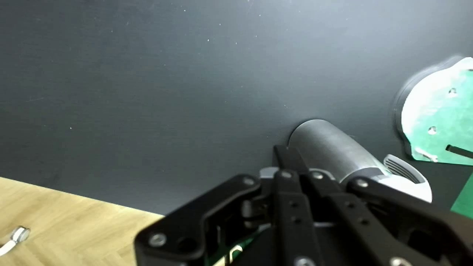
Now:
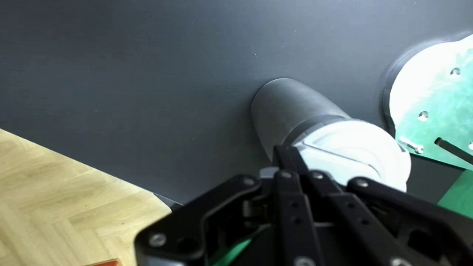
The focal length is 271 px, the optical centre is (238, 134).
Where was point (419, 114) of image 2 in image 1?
[429, 129]
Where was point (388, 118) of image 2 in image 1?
[402, 135]
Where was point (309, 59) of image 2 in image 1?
[330, 101]
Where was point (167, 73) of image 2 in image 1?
[217, 132]
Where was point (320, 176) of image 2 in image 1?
on the gripper
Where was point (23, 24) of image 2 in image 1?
[101, 116]
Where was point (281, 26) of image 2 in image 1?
[303, 80]
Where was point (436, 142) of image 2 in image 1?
[447, 148]
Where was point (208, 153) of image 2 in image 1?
hidden
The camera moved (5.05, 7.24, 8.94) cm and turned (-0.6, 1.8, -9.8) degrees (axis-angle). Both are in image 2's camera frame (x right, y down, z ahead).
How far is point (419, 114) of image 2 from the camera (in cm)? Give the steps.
Same point in image 1: (429, 129)
Lens distortion: small
Without the rotation = (429, 129) rotated by (0.6, -1.8, 9.8) degrees = (415, 157)
Parallax in y = 157 - 114 = 43 px
Pixels from centre = 157 - 134 = 23 px
Depth = (focal length * move down - pixels from centre * move ahead) / parallax = (271 * 7.24 - 23 * 8.94) / 43 = (1962.04 - 205.62) / 43 = 1756.42 / 43 = 40.8 cm
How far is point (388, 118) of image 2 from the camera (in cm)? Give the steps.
Same point in image 1: (402, 135)
Lens distortion: small
Without the rotation = (402, 135) rotated by (0.6, -1.8, 9.8) degrees = (388, 159)
Parallax in y = 159 - 118 = 41 px
Pixels from centre = 159 - 134 = 25 px
Depth = (focal length * move down - pixels from centre * move ahead) / parallax = (271 * 7.24 - 25 * 8.94) / 41 = (1962.04 - 223.5) / 41 = 1738.54 / 41 = 42.4 cm
